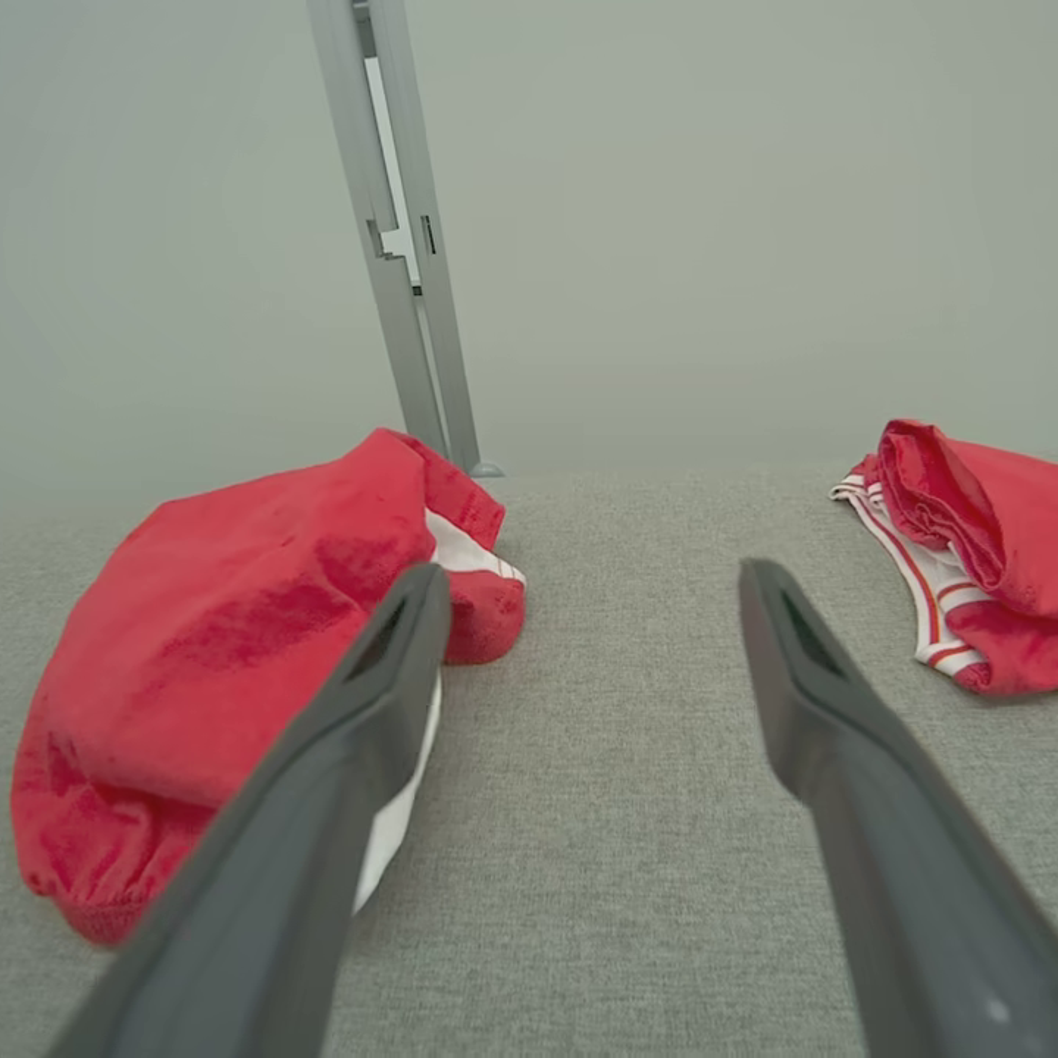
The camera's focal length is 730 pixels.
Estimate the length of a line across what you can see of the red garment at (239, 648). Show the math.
Actual size ≈ 20.8 cm
Edge pixels: (13, 819), (468, 477)
Size in the image = √((468 - 13)² + (819 - 477)²) = 569 px
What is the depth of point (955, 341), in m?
0.71
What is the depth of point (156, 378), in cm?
79.6
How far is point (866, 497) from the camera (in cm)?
39.4
